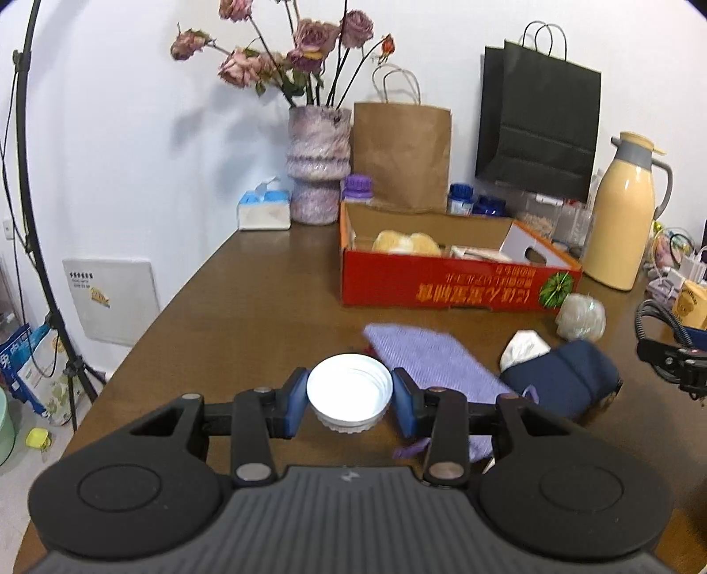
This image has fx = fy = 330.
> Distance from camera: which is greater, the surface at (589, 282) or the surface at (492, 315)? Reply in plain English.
For the surface at (589, 282) versus the surface at (492, 315), the deeper object is the surface at (589, 282).
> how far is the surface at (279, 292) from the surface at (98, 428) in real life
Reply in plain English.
distance from the surface at (98, 428) to the surface at (279, 292) is roughly 26.3cm
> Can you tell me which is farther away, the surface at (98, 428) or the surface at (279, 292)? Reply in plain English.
Looking at the surface at (98, 428) and the surface at (279, 292), the one further back is the surface at (279, 292).
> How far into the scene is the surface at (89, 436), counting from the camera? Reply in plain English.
The camera is separated from the surface at (89, 436) by 17.9cm.
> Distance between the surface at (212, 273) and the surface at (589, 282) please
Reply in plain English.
The segment joining the surface at (212, 273) and the surface at (589, 282) has a length of 65.3cm.
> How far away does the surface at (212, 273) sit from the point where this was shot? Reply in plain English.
The z-distance from the camera to the surface at (212, 273) is 43.3cm.
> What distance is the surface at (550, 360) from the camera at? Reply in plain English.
From where the picture was taken, the surface at (550, 360) is about 24.8cm away.
